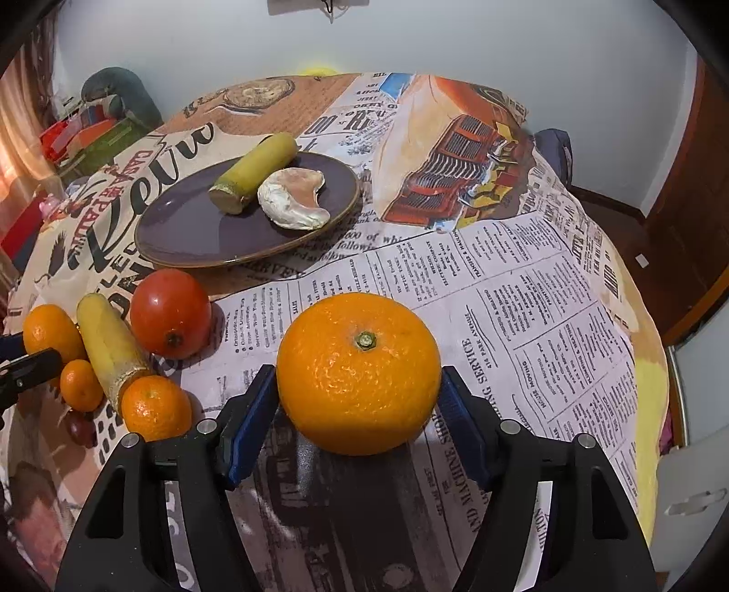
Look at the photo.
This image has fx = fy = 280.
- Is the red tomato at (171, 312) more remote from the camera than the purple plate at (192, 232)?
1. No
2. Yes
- 1.
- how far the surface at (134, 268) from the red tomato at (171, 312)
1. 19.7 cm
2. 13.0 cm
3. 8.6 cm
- 2.
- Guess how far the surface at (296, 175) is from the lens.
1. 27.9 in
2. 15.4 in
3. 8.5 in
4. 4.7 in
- 3.
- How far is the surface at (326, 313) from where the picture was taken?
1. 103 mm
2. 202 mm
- 1.
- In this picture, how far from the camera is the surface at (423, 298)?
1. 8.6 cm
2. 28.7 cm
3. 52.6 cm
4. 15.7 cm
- 4.
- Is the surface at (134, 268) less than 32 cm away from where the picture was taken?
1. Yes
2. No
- 1.
